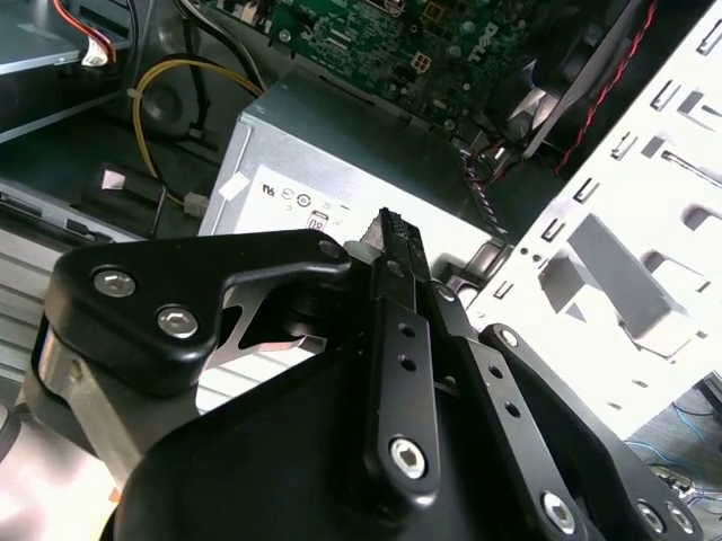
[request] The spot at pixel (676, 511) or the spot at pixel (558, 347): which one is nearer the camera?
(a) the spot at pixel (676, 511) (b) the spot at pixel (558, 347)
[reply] a
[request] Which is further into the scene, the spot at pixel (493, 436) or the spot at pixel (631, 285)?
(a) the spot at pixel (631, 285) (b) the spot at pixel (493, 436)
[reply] a
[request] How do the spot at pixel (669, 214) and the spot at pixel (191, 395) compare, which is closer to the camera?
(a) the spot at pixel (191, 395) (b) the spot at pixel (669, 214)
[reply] a
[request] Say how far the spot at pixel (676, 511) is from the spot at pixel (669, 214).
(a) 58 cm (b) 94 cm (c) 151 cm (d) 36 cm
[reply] d
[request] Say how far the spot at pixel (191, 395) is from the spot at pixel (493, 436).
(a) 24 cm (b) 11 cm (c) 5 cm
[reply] c
